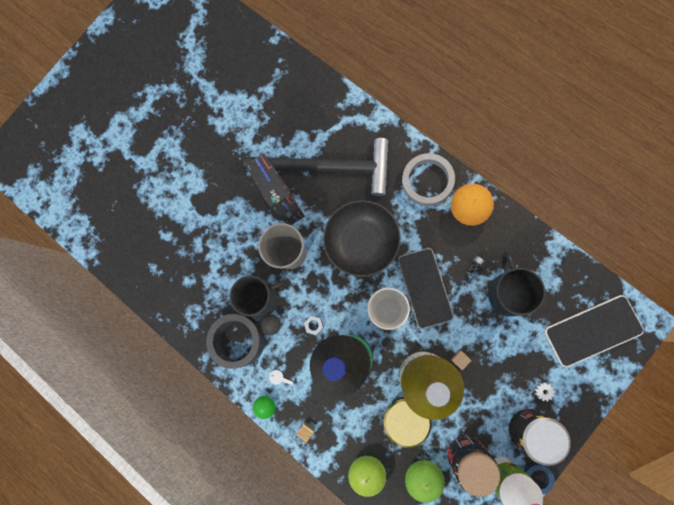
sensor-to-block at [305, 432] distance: 97 centimetres
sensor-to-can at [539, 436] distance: 85 centimetres
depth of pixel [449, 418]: 97 centimetres
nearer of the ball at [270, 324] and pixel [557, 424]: Pixel [557, 424]
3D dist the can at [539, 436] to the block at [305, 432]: 40 centimetres
